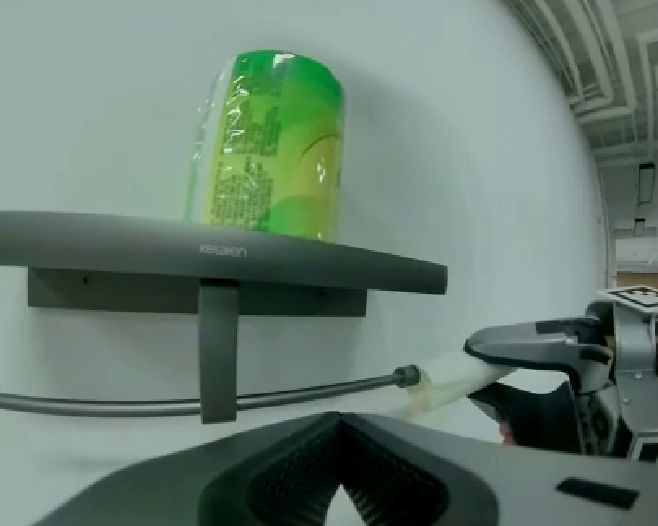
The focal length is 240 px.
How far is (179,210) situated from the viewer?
0.17 metres

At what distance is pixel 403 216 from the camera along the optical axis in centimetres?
26.2

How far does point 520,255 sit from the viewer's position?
1.294ft

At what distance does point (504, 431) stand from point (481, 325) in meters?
0.22

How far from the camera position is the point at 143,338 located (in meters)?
0.15

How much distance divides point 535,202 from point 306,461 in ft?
2.05

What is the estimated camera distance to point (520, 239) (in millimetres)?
395

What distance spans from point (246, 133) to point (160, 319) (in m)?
0.14

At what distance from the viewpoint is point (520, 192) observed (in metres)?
0.40

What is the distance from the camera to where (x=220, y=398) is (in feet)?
0.32

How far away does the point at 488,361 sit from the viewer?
15.7 centimetres

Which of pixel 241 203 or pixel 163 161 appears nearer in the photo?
pixel 241 203

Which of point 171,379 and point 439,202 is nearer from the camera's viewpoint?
point 171,379

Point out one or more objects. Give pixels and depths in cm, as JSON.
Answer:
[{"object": "thin rod", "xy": [147, 408], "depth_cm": 8.8}]

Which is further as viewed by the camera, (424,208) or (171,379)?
(424,208)

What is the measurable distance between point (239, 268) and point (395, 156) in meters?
0.23

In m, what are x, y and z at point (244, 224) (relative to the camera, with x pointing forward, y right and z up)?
(0.103, -0.036, 0.017)

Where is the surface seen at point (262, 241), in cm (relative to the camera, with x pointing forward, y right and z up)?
(9.7, -2.7, 0.9)
